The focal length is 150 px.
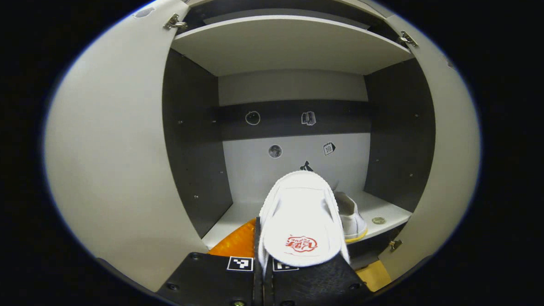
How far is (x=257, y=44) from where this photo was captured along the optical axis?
223 mm

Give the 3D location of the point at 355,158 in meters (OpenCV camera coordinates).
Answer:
(0.271, 0.021, 0.423)

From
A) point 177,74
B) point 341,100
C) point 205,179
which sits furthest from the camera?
point 341,100

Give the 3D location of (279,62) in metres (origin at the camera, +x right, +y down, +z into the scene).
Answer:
(0.022, -0.271, 0.320)

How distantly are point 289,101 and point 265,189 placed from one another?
30.3 cm

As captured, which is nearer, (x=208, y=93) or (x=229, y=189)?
(x=208, y=93)

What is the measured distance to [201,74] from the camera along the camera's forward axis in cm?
27.8

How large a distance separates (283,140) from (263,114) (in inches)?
3.94

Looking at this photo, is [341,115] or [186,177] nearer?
[186,177]

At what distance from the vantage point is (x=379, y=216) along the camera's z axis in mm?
248

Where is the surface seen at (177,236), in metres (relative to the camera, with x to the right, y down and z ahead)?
(-0.142, 0.144, 0.152)

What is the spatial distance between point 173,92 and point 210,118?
0.16 m

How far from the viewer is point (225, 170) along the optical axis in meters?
0.42

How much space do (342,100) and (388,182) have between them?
30.1 centimetres

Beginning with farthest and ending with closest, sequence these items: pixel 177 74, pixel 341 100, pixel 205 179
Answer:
pixel 341 100 > pixel 205 179 > pixel 177 74

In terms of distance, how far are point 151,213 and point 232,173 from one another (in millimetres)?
316

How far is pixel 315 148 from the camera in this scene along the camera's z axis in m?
0.42

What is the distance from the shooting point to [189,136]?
0.803 ft

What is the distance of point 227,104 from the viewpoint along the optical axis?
15.02 inches

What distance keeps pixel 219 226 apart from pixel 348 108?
510 mm

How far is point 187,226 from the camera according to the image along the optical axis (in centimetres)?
18.5

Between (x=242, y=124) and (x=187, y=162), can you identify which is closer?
(x=187, y=162)

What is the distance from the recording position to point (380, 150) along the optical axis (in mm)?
344
